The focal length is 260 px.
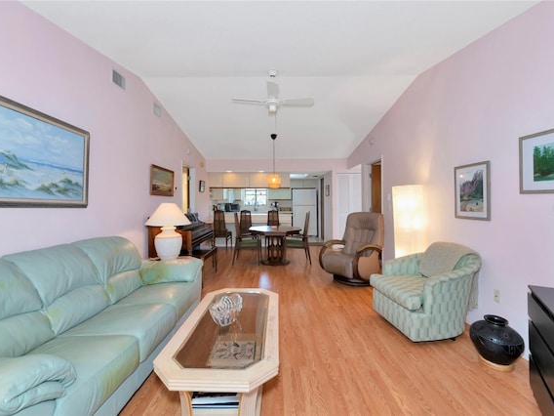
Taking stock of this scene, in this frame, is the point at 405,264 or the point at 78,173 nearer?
the point at 78,173

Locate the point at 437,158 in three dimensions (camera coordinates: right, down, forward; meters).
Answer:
(1.94, -0.60, 3.16)

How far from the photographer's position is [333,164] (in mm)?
6687

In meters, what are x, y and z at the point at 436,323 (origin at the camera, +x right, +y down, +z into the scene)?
(1.40, 1.02, 2.29)

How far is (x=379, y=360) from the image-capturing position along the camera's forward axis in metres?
2.09

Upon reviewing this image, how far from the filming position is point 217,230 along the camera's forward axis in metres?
5.85

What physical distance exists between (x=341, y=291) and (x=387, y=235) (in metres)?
1.49

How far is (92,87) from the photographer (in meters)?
2.52

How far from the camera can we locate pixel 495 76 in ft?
7.59

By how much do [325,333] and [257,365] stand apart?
1444mm

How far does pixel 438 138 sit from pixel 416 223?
3.54 ft

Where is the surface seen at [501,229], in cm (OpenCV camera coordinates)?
(198, 19, 230)

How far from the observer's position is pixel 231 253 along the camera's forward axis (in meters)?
6.32

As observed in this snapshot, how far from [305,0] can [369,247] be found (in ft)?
9.67

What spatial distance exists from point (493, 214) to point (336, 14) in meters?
2.23

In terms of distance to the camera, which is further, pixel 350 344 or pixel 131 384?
pixel 350 344

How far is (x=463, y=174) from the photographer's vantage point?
272cm

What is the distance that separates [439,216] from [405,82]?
191cm

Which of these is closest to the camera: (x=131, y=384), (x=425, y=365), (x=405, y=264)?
(x=131, y=384)

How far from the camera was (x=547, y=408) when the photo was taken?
135 centimetres

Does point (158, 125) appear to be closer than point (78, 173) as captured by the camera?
No

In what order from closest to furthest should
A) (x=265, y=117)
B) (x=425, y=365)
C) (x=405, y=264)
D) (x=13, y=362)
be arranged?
1. (x=13, y=362)
2. (x=425, y=365)
3. (x=405, y=264)
4. (x=265, y=117)

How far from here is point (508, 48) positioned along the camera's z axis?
2193mm
